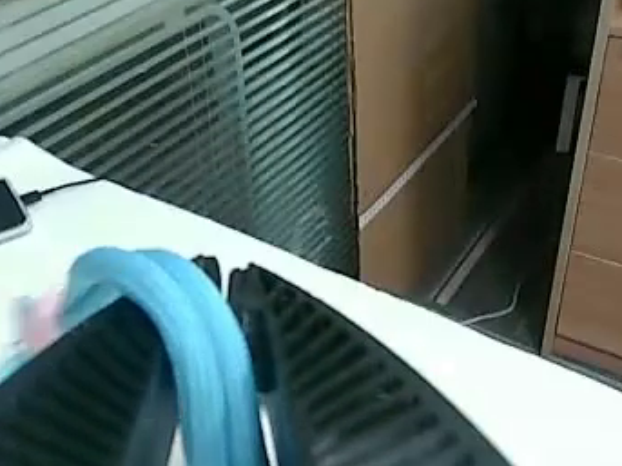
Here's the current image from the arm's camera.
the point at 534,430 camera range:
470 mm
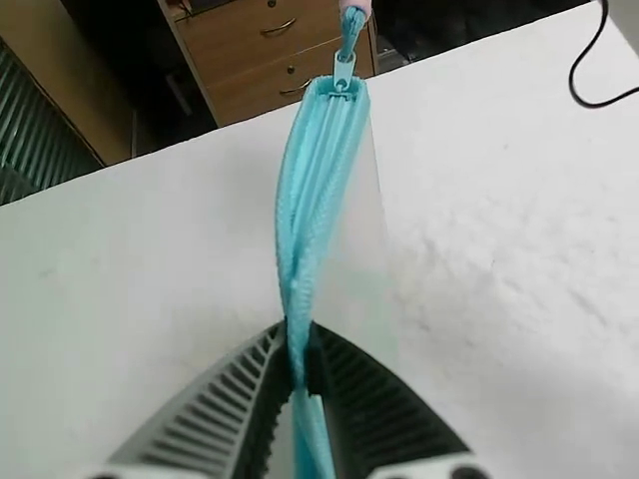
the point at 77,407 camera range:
368 mm
